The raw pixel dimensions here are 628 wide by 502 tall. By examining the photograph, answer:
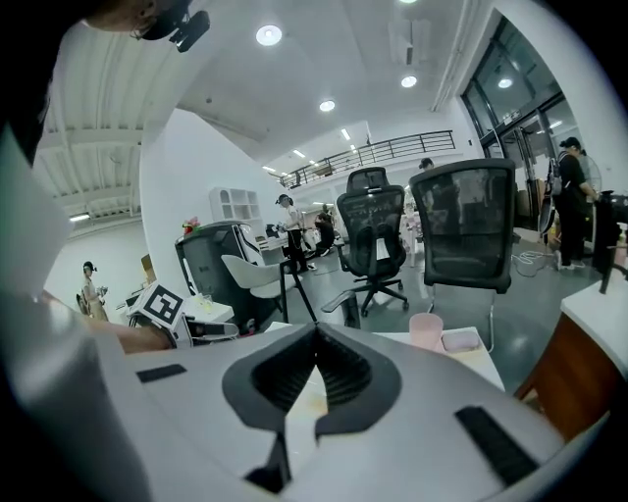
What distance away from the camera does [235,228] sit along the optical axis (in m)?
1.302

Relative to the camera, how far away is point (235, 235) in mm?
1282

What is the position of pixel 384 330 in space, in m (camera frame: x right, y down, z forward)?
(0.493, 0.588, 0.968)

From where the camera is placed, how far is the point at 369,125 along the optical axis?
4814 millimetres

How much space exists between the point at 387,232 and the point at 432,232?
0.416 meters

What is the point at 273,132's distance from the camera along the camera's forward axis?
17.353 ft

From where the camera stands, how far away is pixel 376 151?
509.8 centimetres

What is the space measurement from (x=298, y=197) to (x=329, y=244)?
340.1 centimetres

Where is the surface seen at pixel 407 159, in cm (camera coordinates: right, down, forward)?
(330.0, -340.4, 440.7)

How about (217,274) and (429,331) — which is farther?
(217,274)

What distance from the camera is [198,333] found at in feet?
0.684

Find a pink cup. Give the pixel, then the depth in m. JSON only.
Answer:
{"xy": [427, 329], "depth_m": 0.277}

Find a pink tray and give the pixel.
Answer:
(462,340)

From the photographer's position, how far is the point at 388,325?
1012mm

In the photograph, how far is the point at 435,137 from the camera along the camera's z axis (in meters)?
3.721

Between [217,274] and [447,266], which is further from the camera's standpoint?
[217,274]

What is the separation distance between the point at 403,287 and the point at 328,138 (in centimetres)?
676.6

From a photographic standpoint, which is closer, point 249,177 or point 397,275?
point 397,275

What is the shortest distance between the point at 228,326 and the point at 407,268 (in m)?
2.227
